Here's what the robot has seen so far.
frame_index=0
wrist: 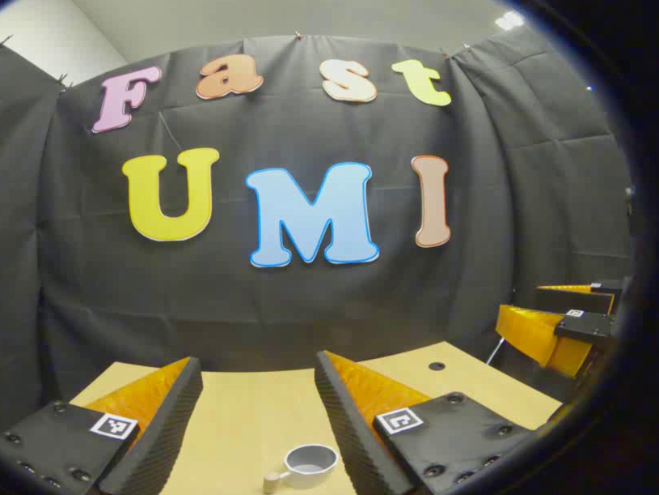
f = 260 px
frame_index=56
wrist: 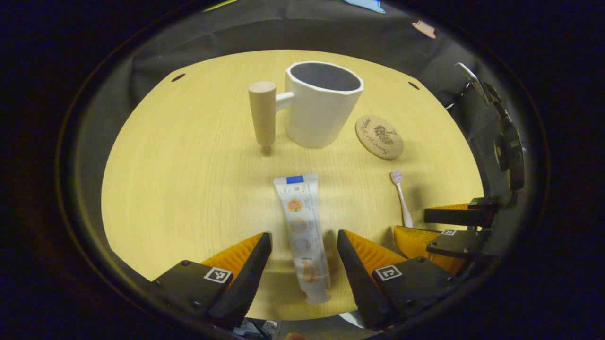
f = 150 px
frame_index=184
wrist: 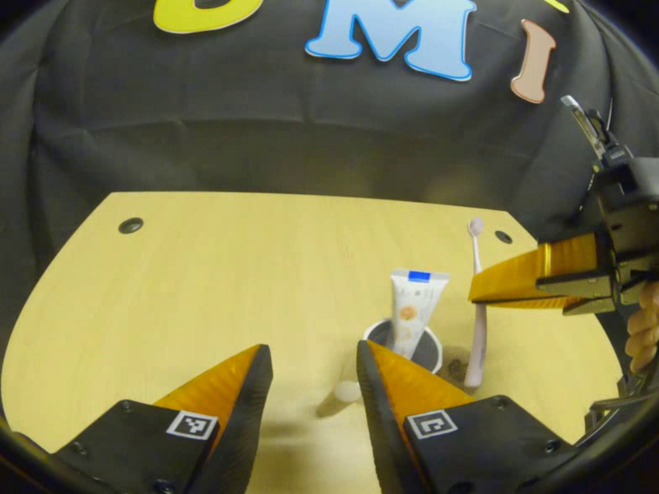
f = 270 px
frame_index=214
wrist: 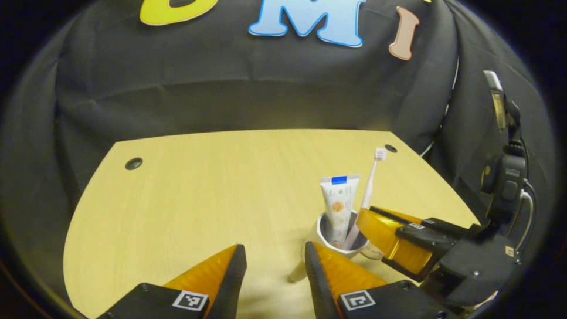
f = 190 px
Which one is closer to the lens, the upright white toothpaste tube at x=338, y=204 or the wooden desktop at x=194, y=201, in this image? the upright white toothpaste tube
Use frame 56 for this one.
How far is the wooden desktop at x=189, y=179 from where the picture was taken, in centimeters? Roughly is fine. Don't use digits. eighteen centimetres
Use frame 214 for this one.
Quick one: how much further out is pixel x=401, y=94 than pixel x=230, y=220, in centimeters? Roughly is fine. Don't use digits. thirty-four centimetres
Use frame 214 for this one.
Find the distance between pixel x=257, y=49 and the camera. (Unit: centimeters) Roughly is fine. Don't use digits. forty-six centimetres
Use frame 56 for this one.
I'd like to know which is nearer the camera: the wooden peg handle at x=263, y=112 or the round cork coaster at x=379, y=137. the wooden peg handle
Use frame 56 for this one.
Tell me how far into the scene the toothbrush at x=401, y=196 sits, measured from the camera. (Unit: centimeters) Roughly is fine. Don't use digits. nineteen centimetres
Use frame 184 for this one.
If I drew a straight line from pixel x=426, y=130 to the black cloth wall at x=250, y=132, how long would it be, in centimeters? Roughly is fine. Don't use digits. forty centimetres
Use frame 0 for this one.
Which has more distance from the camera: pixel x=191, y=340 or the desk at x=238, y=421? pixel x=191, y=340
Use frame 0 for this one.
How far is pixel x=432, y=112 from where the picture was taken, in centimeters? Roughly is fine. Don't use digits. seventy-nine centimetres
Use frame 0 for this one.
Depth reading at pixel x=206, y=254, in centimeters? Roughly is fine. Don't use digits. sixty-nine centimetres
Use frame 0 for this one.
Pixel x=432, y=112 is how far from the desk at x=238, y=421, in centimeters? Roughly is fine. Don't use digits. one hundred twenty-two centimetres
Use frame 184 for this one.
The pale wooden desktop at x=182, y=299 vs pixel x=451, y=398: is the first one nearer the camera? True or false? false
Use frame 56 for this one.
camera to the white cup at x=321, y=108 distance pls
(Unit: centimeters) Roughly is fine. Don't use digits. fourteen centimetres
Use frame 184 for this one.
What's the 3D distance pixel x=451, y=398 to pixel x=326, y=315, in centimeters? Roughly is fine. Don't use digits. twenty-nine centimetres
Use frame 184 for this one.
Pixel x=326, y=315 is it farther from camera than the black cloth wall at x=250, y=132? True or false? false
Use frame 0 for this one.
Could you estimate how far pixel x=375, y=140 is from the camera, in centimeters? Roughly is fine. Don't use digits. seventy-eight centimetres
